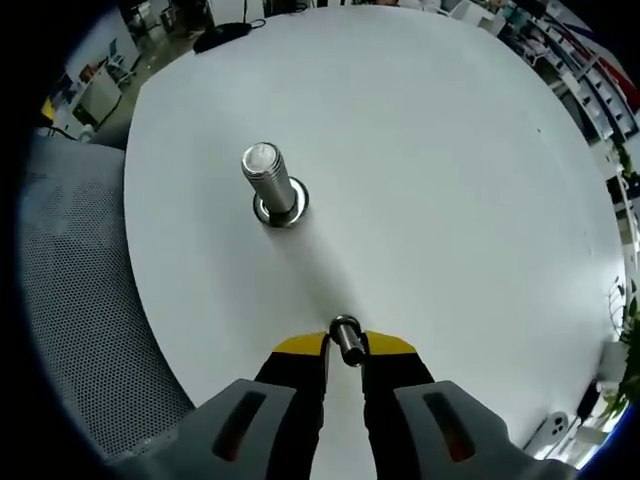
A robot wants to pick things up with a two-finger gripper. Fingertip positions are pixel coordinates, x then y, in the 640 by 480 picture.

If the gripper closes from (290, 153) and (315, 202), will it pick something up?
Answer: Yes

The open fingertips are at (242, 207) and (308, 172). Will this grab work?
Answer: Yes

